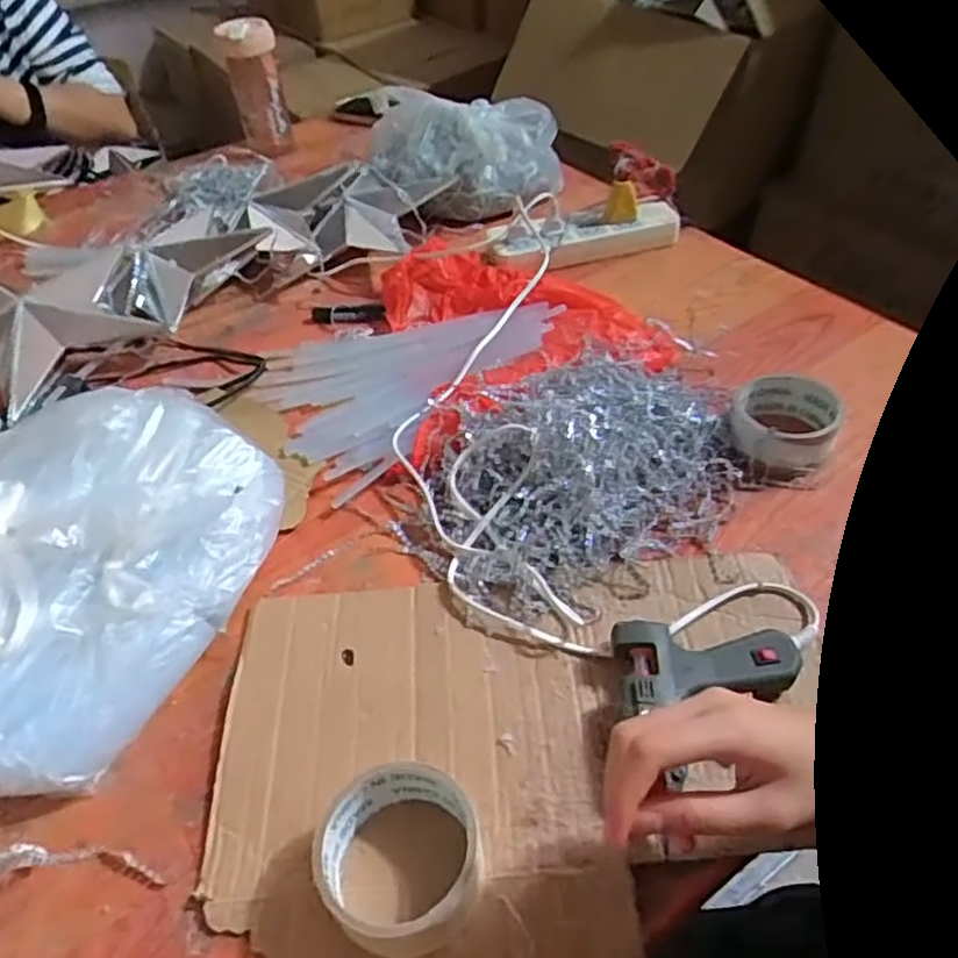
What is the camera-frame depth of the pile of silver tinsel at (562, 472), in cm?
58.3
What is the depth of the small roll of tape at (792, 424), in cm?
61.5
